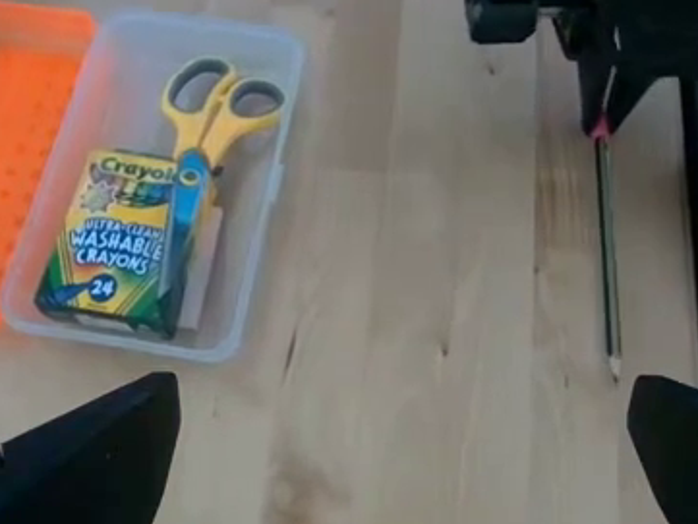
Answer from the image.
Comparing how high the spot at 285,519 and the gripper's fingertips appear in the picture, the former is lower.
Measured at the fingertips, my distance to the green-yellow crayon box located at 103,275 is 26.6 cm.
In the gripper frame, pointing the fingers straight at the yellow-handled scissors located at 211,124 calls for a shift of 9.1 cm to the left and 2.8 cm up.
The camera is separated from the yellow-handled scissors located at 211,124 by 37.7 cm.
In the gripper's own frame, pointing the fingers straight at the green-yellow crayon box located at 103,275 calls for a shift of 13.9 cm to the left and 4.4 cm down.
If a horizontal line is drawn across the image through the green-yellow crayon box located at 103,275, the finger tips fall below it.
